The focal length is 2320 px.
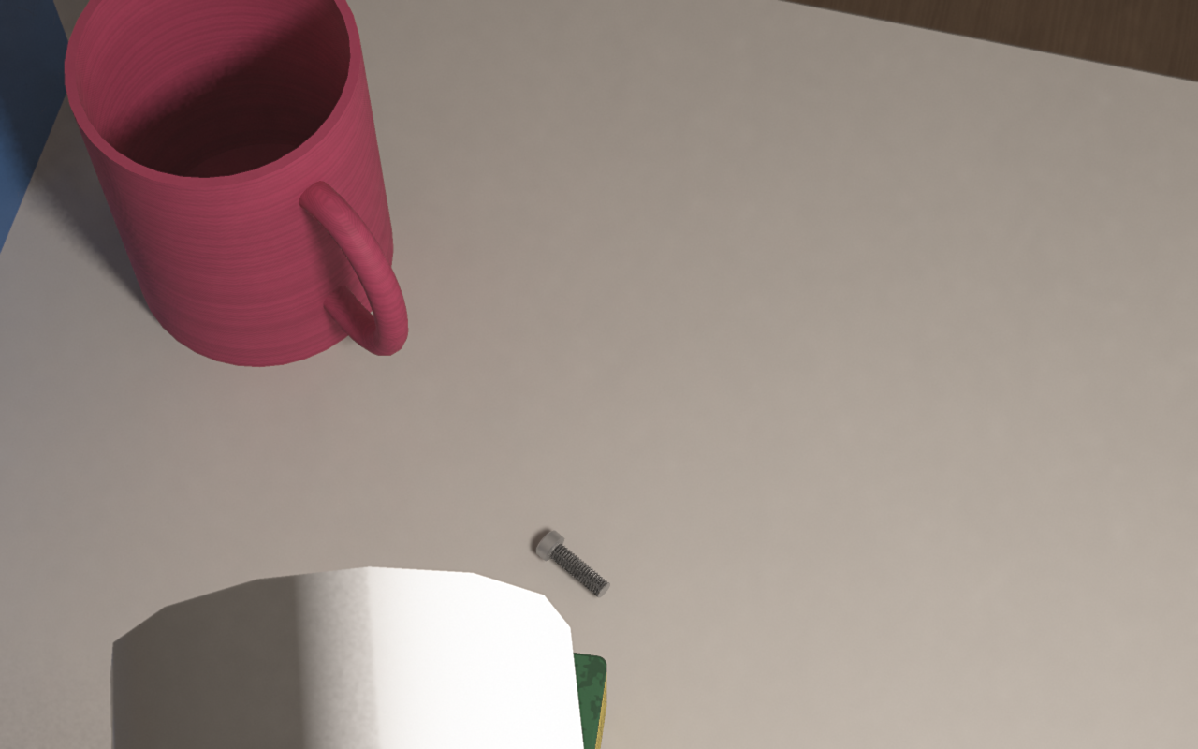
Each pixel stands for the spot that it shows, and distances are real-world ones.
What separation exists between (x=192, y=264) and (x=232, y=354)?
0.193 ft

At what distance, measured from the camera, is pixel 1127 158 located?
783 mm

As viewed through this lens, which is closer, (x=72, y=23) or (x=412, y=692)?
(x=412, y=692)

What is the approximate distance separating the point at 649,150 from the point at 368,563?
0.173 metres

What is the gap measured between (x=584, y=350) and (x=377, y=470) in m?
0.078

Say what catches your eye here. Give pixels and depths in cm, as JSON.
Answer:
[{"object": "mug", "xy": [229, 116], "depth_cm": 76.3}]

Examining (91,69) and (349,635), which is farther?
(91,69)

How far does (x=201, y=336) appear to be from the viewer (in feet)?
2.419

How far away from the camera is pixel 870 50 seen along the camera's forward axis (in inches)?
31.59

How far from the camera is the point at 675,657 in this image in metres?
0.707

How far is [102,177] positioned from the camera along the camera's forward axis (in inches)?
26.59

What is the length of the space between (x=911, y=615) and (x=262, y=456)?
0.687ft

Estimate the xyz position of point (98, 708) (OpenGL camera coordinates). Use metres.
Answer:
(-0.151, -0.101, -0.701)

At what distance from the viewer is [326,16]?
69.2 centimetres

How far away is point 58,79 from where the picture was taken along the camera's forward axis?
78.5 cm

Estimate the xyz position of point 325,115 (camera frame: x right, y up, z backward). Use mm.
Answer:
(-89, 84, -754)

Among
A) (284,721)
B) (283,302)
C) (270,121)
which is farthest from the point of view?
(270,121)

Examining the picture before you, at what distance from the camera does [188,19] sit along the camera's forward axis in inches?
27.97
